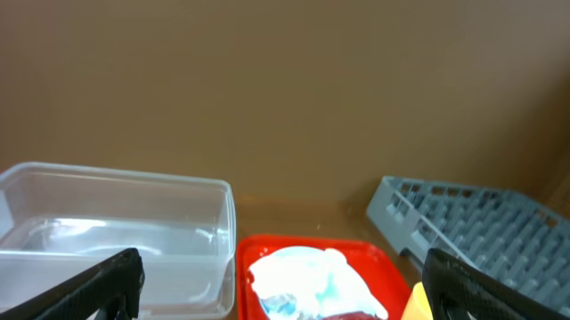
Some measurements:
**Question:** Do you think pixel column 505, row 72 or pixel column 288, row 296 is closer to the camera?
**Answer:** Pixel column 288, row 296

**Question:** quick q: pixel column 239, row 103 farther from cam than pixel column 526, row 178?
**Answer:** No

**Question:** Estimate the camera's range to pixel column 19, row 82.
**Answer:** 0.485 metres

**Question:** How far is it from pixel column 239, row 103 over to pixel column 526, row 178?
**Answer:** 0.860 metres

**Question:** Roughly how far is pixel column 505, row 72 from pixel column 19, row 82 in the actual scene?
**Answer:** 0.975 metres

**Question:** Is pixel column 200, row 205 nearer than 1.1 metres to the camera or not?
**Answer:** Yes

